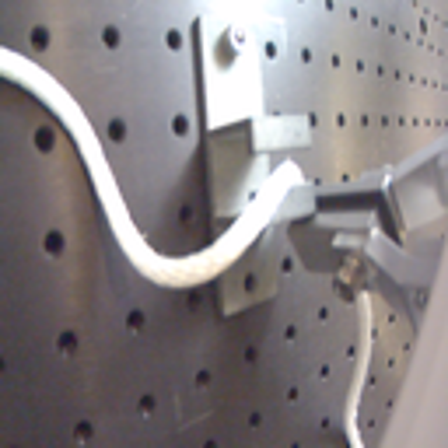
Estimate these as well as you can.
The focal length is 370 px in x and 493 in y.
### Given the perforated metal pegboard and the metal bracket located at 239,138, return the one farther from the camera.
the metal bracket

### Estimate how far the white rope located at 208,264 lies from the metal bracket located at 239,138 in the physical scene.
approximately 4.7 centimetres

